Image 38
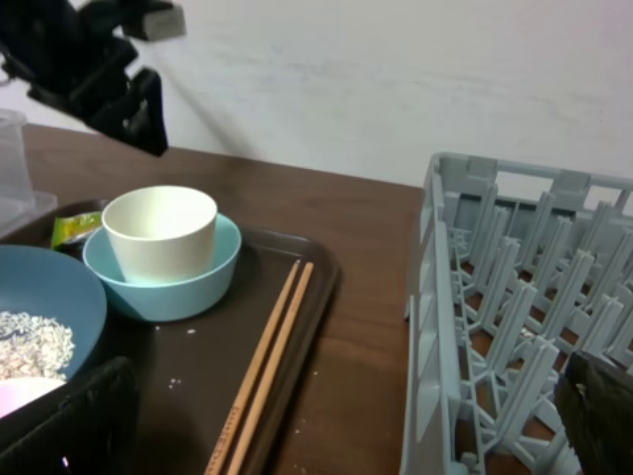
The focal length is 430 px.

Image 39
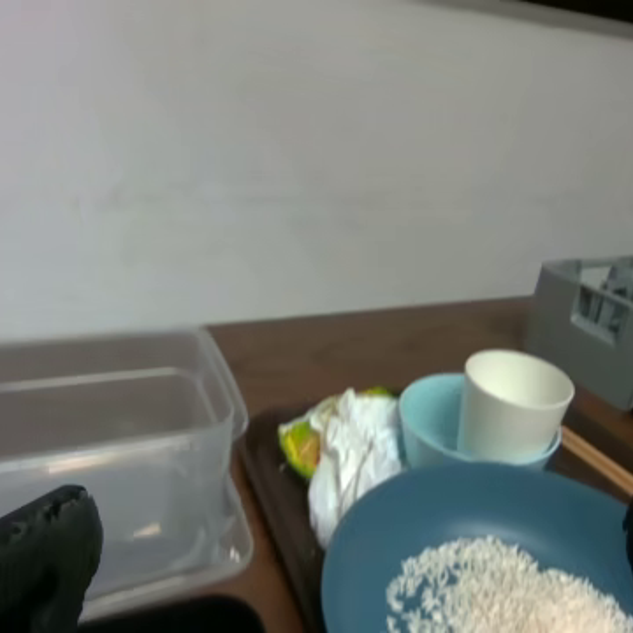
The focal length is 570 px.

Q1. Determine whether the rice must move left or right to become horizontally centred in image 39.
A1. Left.

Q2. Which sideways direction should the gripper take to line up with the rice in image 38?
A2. Left.

